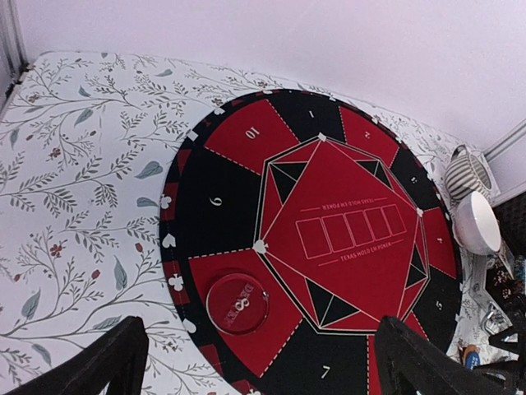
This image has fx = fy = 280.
Moving straight along its axis, the tool tip reaches the level of the white bowl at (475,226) after 9.3 inches.
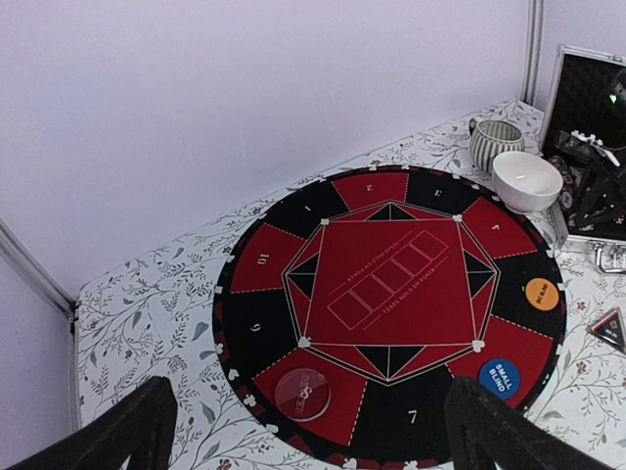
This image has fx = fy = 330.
Moving straight along its axis, the tool tip reaches the level of the blue disc at (499,376) after 5.5 inches.
